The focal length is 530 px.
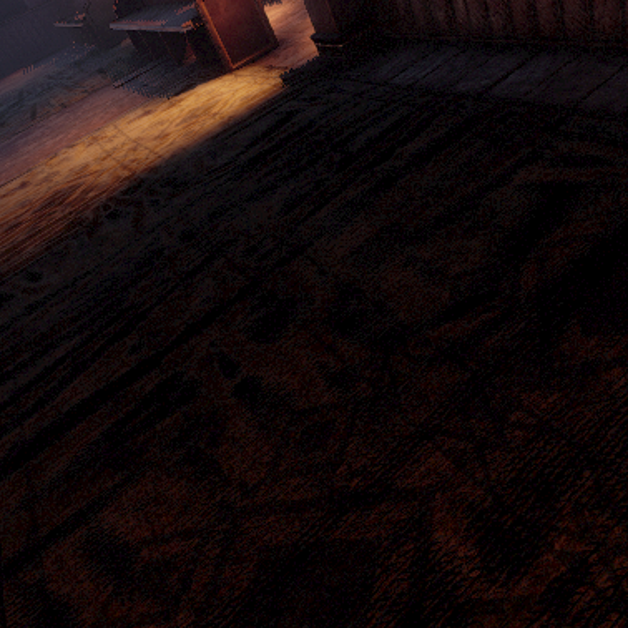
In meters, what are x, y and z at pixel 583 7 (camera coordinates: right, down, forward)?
(1.26, -1.43, 2.25)

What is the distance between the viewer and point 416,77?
2.87 meters

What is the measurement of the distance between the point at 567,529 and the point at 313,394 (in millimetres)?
691

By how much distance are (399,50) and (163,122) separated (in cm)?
185

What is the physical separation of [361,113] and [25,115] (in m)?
5.34

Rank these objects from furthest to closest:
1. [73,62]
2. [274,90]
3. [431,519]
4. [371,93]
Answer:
1. [73,62]
2. [274,90]
3. [371,93]
4. [431,519]

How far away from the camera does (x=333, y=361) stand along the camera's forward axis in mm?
1578

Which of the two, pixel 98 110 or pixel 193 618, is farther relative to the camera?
pixel 98 110

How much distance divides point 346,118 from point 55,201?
6.83 feet

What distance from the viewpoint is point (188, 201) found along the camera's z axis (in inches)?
107

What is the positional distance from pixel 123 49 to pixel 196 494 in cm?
770

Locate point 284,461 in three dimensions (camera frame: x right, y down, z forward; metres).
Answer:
(-0.07, 0.36, 1.42)

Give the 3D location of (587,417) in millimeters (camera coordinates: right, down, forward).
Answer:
(599, 218, 1187)

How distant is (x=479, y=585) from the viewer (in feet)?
3.51

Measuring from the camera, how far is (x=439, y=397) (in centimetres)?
136

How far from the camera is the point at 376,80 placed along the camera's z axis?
10.0 feet

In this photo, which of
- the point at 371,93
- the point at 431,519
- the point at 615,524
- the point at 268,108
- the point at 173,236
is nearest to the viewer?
the point at 615,524

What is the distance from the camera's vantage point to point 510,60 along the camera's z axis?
2.57 metres

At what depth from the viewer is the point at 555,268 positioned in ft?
4.90

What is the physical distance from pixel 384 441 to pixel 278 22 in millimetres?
5086

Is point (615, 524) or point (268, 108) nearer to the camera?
point (615, 524)

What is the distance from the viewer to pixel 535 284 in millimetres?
1481

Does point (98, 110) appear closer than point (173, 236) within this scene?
No
